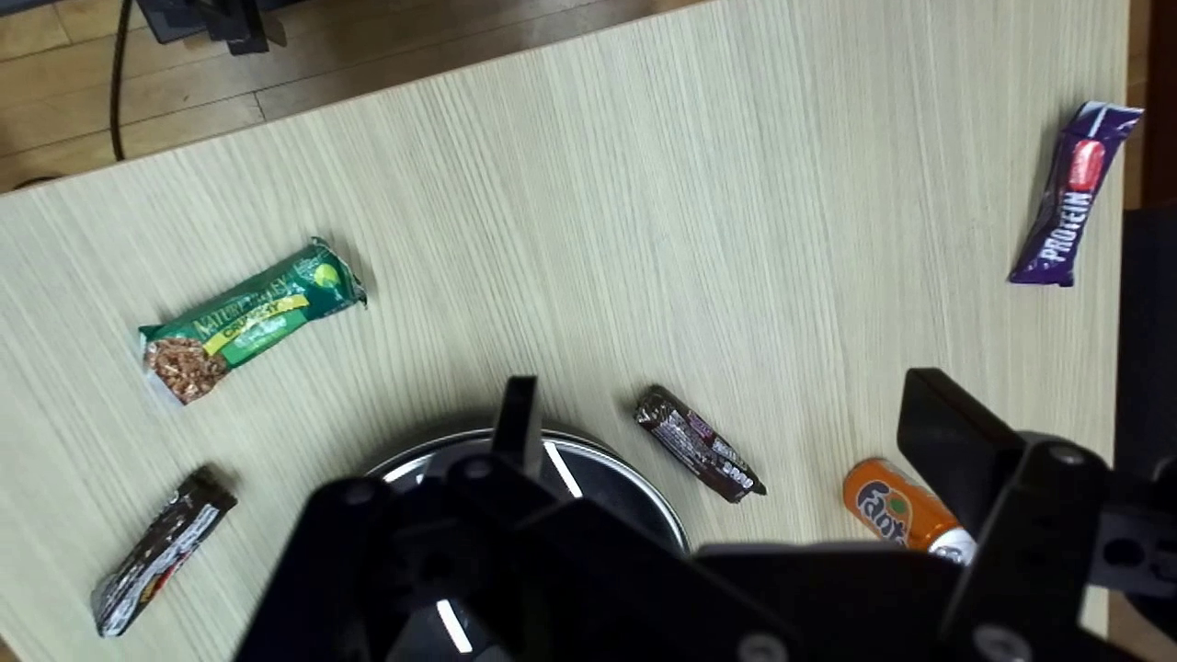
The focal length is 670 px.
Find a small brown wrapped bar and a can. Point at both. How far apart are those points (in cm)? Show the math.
Small brown wrapped bar: at (702, 442), depth ≈ 51.3 cm
Can: at (886, 503), depth ≈ 54.5 cm
Gap in the image plane ≈ 16.4 cm
Depth gap = 54.5 - 51.3 = 3.2 cm
Straight-line distance = √(gap in the image plane² + depth gap²) = √(16.4² + 3.2²) = 16.7 cm
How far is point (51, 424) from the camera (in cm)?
41.4
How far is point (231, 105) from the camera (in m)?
1.174
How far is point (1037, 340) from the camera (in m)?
0.599
